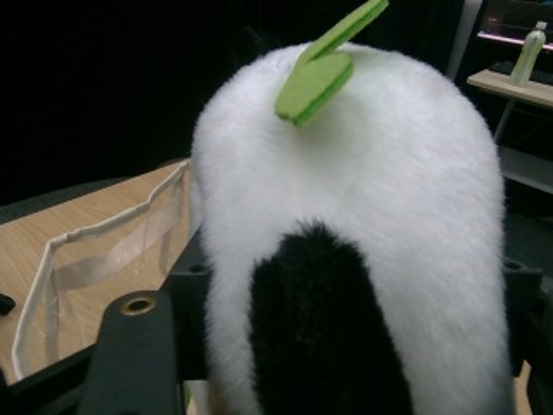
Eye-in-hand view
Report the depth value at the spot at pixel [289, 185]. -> about 6.8 cm
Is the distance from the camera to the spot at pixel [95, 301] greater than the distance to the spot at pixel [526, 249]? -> nope
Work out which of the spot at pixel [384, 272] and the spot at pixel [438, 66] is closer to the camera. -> the spot at pixel [384, 272]
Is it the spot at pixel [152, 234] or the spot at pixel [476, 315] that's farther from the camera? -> the spot at pixel [152, 234]
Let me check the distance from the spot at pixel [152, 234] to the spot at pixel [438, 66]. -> about 206.3 cm
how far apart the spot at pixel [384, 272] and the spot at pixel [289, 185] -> about 2.2 cm
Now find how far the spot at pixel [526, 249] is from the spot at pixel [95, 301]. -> about 185.6 cm
